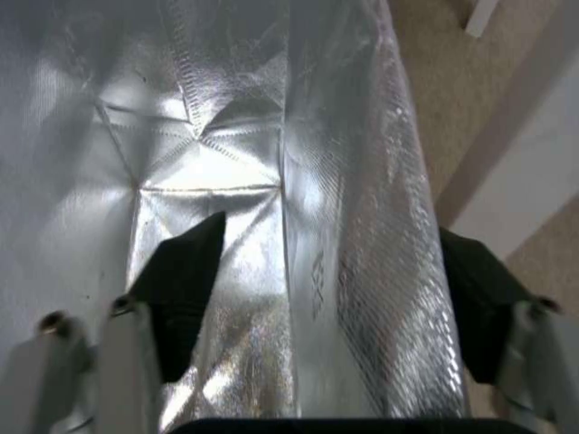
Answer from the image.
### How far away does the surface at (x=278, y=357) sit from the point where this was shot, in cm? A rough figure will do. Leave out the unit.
31

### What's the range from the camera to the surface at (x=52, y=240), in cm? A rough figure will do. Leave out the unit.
21

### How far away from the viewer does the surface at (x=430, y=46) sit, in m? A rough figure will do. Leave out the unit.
0.53

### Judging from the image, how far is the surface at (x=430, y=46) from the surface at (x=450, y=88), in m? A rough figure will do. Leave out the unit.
0.09

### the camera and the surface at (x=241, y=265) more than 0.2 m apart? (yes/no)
Yes.

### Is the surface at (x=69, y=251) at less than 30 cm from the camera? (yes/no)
Yes.

